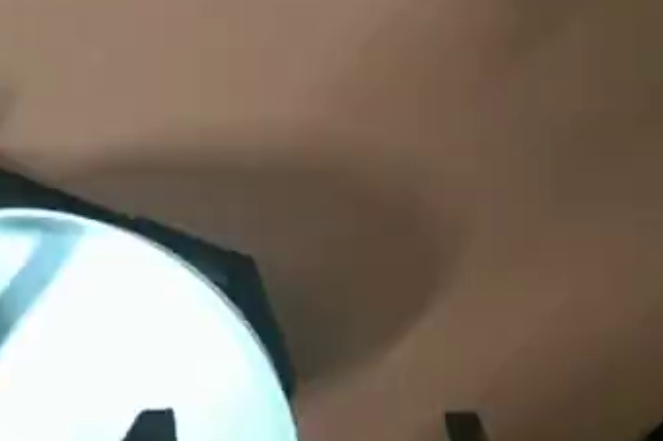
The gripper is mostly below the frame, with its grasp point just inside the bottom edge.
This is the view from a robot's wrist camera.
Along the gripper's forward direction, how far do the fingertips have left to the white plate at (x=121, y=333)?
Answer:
That'd be 14.0 cm.
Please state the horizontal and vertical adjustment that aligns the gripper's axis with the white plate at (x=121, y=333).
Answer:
Move 8.4 cm left and 2.4 cm down.
